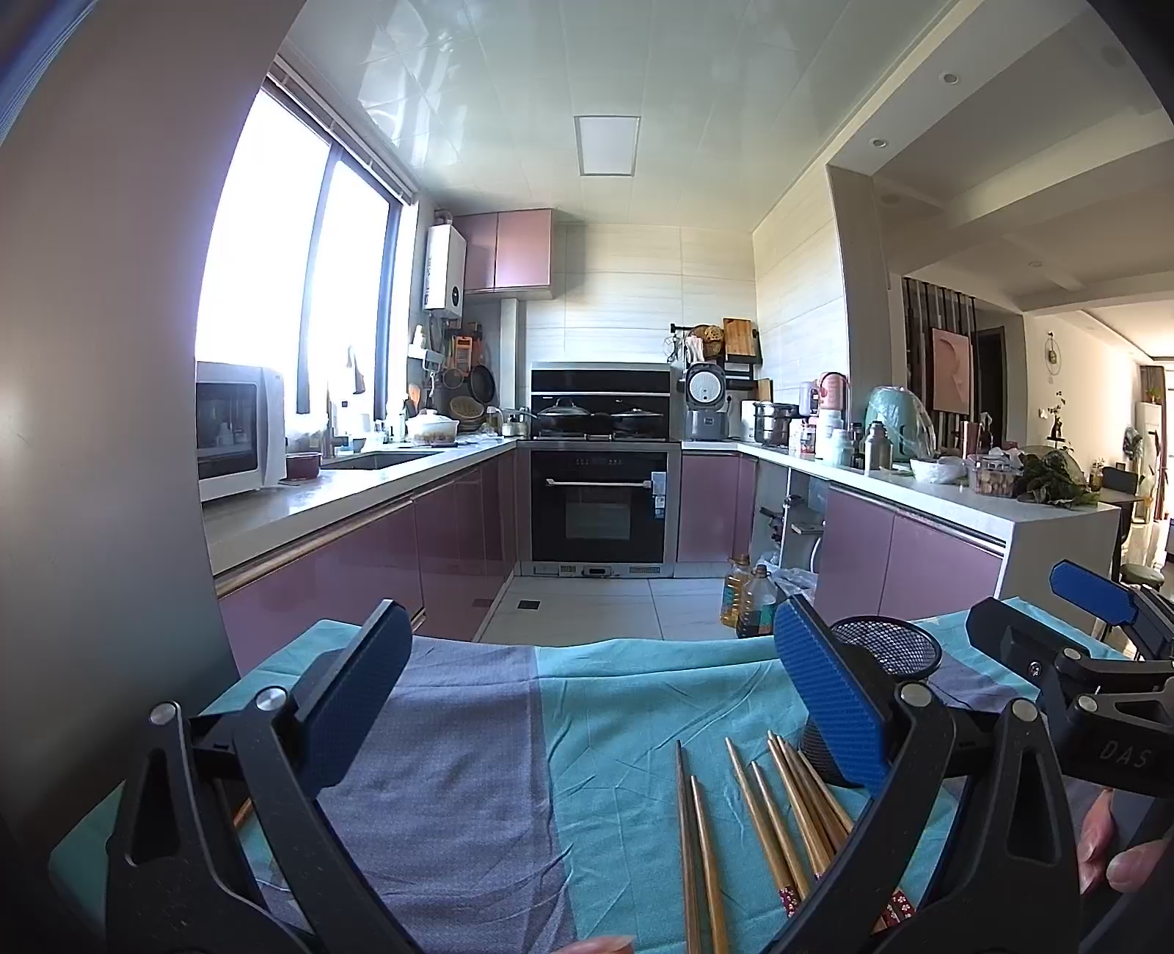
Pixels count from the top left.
### Looking at this photo, is the oven at pixel (601, 501) or the microwave at pixel (238, 398) farther from where the picture was taken?
A) the oven
B) the microwave
A) the oven

### What does the oven at pixel (601, 501) measure across?
A) 79 cm
B) 46 cm
A) 79 cm

